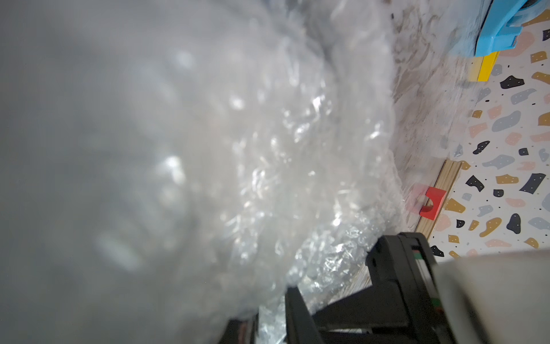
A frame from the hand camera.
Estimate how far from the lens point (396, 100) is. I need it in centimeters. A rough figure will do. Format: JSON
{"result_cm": 16}

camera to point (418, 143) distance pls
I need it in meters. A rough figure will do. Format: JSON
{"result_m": 0.24}

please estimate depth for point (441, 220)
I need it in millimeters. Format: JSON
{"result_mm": 620}

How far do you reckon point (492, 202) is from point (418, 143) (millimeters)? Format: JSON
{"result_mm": 545}

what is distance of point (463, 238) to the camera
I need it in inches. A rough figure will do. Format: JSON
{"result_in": 23}

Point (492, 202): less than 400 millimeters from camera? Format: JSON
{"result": false}

